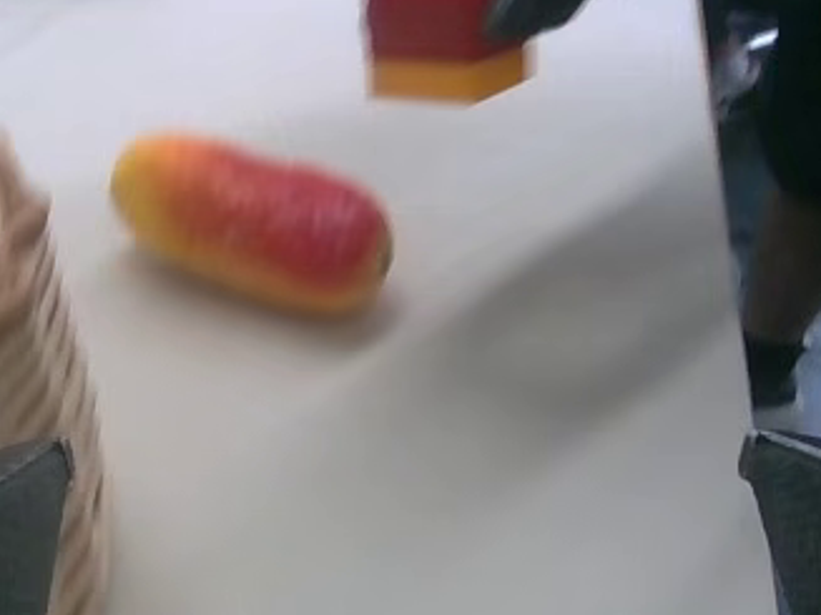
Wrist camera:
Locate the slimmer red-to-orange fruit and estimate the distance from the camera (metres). (252, 224), 0.322 meters
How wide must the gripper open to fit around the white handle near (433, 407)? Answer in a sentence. I can't see the white handle here.
